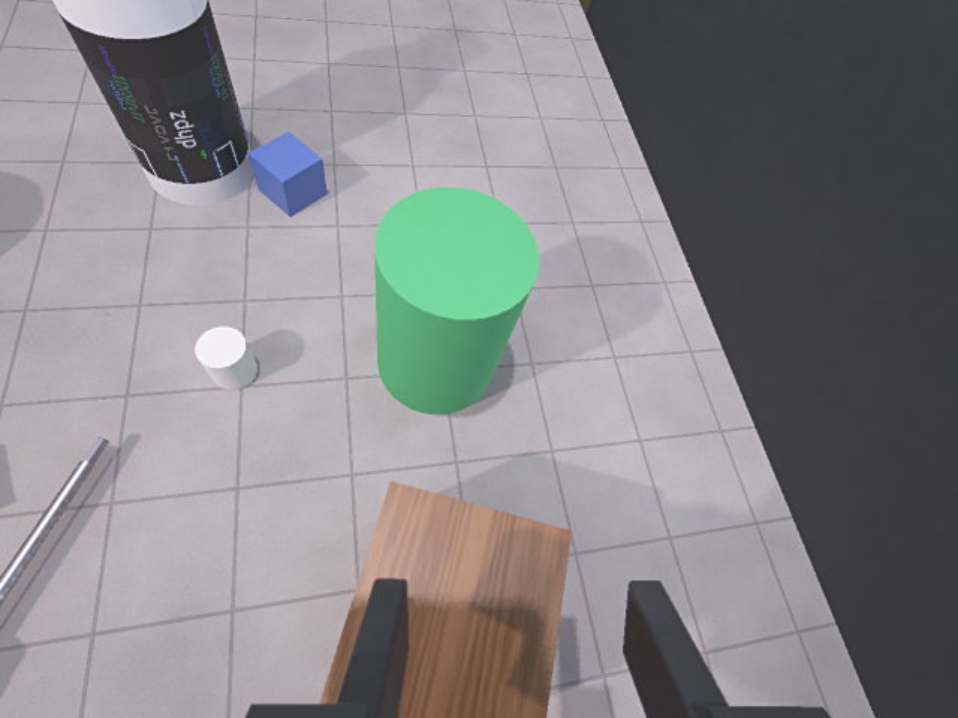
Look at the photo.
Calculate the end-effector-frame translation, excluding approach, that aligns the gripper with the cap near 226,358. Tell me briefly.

111 millimeters to the left and 39 millimeters up.

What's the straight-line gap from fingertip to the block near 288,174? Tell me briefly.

Looks like 228 millimeters.

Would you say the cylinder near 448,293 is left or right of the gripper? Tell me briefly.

Left for the cylinder near 448,293.

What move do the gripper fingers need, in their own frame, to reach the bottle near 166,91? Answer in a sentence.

Travel 138 millimeters to the left, 146 millimeters up and 129 millimeters forward.

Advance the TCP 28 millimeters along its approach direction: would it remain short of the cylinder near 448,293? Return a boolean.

true

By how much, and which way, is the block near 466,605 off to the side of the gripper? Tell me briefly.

About 12 millimeters to the left, I think.

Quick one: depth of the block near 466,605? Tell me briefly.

Its depth is about 148 millimeters.

